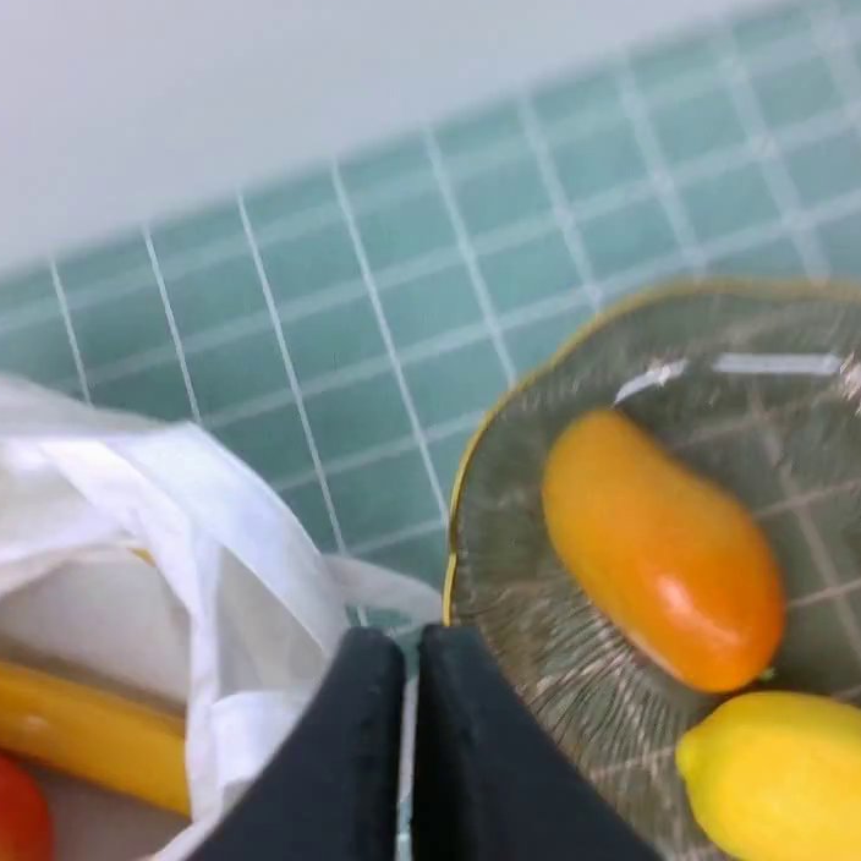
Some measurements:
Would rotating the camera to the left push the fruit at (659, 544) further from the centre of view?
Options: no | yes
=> yes
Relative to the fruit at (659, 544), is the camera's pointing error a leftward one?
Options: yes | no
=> yes
